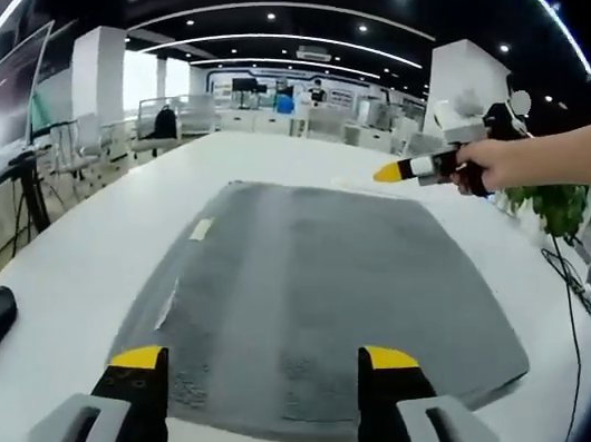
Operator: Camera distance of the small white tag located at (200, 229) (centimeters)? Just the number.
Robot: 25.9
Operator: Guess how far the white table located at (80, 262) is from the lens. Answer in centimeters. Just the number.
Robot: 17.2
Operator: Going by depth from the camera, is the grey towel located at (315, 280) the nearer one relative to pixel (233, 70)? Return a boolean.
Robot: True
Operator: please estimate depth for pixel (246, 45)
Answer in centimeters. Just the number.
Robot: 466.6
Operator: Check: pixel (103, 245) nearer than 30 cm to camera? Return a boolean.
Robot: True
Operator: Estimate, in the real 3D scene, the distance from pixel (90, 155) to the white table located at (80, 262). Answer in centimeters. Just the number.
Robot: 301.3
